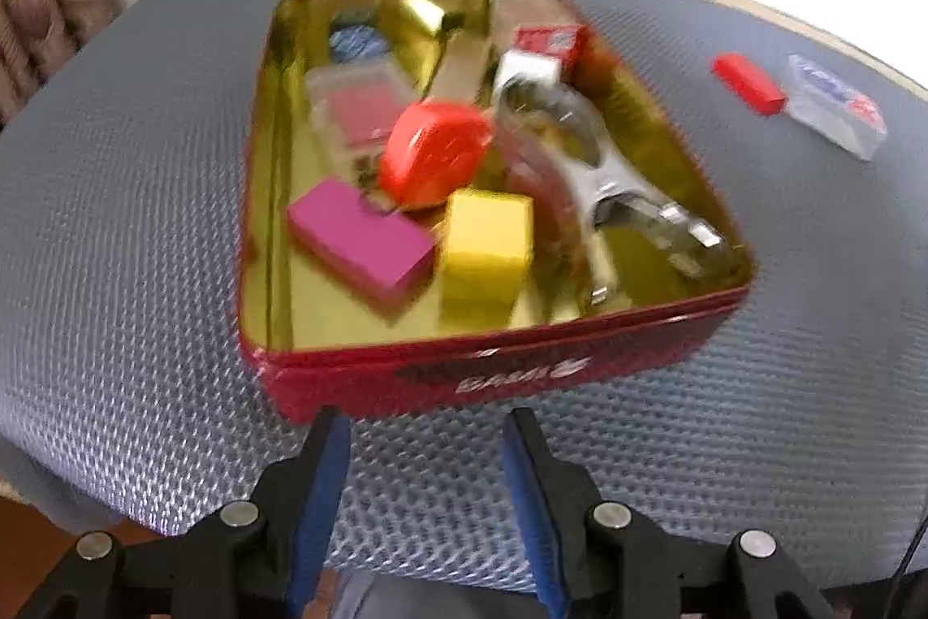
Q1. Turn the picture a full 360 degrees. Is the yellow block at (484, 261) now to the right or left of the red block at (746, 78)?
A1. left

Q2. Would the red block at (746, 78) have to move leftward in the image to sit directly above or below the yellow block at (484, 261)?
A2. yes

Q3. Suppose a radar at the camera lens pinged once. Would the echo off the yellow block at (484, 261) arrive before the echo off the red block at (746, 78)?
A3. yes

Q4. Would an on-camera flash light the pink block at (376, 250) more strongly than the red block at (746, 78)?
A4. yes

